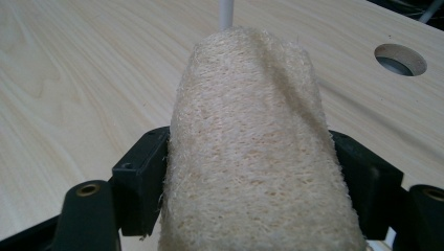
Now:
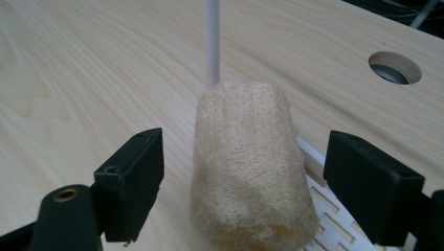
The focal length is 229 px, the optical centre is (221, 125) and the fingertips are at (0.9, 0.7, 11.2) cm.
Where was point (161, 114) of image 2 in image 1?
[170, 98]
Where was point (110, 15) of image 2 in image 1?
[119, 2]
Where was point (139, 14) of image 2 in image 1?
[148, 2]
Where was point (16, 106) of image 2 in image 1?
[28, 87]
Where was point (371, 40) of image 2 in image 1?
[377, 32]
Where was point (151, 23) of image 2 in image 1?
[160, 11]
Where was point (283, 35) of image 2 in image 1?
[290, 25]
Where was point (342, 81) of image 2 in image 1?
[348, 71]
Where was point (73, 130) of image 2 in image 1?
[84, 111]
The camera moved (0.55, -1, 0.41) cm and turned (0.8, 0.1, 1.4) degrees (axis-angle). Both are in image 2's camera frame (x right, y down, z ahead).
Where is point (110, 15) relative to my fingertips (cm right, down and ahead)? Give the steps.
Match in image 1: (119, 2)
Lens distortion: small
Without the rotation = (119, 2) rotated by (-0.8, -0.1, -1.4) degrees = (116, 9)
Shift in x = 116 - 110 = 6 px, too small to triangulate
Depth by eye ≈ 27.8 cm
Right of the camera ≈ -13.7 cm
Down from the camera ≈ -13.6 cm
From the fingertips = (right, down, depth) - fingertips = (-13.7, -13.6, 27.8) - (0.9, 0.7, 11.2) = (-14.6, -14.3, 16.6) cm
Between the fingers? no
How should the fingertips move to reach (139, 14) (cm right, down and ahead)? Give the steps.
Match in image 1: (148, 2)
Lens distortion: small
Without the rotation = (148, 2) rotated by (-0.8, -0.1, -1.4) degrees = (145, 8)
Shift in x = 145 - 139 = 6 px, too small to triangulate
Depth by eye ≈ 27.8 cm
Right of the camera ≈ -10.0 cm
Down from the camera ≈ -13.7 cm
From the fingertips = (right, down, depth) - fingertips = (-10.0, -13.7, 27.8) - (0.9, 0.7, 11.2) = (-10.9, -14.4, 16.6) cm
Between the fingers? no
